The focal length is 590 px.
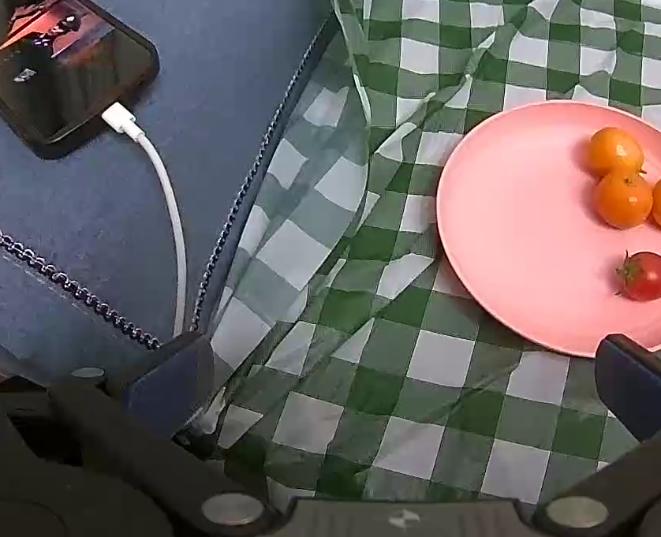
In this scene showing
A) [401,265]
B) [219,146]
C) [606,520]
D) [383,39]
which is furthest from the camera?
[383,39]

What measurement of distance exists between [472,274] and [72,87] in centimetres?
24.4

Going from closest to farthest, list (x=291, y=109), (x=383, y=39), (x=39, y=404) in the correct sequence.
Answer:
(x=39, y=404), (x=291, y=109), (x=383, y=39)

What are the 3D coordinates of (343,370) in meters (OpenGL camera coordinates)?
(0.007, -0.058, -0.332)

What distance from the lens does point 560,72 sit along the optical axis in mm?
433

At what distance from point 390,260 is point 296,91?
5.86 inches

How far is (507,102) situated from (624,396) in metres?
0.353

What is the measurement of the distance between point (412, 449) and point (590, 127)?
258 millimetres

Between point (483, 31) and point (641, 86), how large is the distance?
0.473ft

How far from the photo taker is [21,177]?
24.0 centimetres

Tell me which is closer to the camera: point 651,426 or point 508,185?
point 651,426

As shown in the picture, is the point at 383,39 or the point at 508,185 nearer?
the point at 508,185

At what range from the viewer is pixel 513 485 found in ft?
0.959

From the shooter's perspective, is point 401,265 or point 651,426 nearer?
point 651,426

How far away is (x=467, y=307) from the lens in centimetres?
34.3

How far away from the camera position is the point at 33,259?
0.232 m

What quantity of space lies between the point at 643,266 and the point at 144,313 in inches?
10.97

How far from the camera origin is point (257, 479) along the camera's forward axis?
0.319 metres

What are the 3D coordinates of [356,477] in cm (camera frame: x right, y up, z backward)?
(1.1, -11.5, -30.7)

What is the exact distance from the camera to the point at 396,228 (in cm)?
37.7

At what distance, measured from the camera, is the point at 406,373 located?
330mm

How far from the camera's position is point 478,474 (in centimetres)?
29.9

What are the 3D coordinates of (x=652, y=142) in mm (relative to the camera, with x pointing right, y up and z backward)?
(229, 86, -365)
